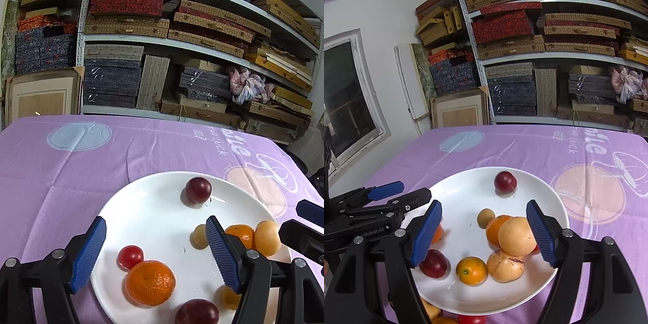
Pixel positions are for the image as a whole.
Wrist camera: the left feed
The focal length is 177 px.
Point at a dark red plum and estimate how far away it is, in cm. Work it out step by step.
Pixel: (198, 189)
Edge pixels: (193, 203), (202, 177)
Span in the image = sqrt((202 - 193)**2 + (203 - 177)**2) = 28 px
Actual span ~ 4.1 cm
Distance = focal length * actual span / span in the image = 177 * 4.1 / 28 = 25.9 cm
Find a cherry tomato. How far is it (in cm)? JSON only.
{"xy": [130, 256], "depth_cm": 16.5}
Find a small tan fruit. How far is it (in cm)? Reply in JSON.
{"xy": [200, 235], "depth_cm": 20.3}
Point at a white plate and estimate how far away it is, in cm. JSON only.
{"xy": [126, 198], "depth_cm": 22.6}
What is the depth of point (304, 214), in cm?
13.0
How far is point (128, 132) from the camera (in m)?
0.441
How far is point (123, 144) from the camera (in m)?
0.391
